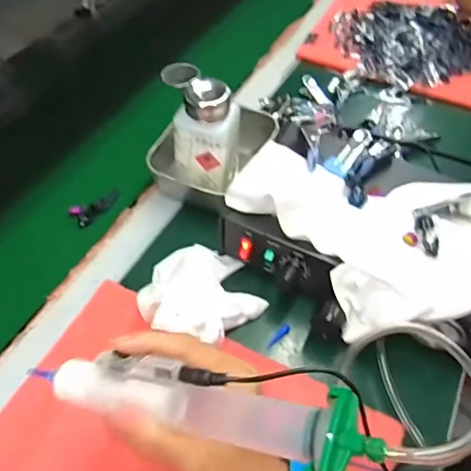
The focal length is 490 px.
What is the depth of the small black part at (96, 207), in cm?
49.2
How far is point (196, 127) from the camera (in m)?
0.42
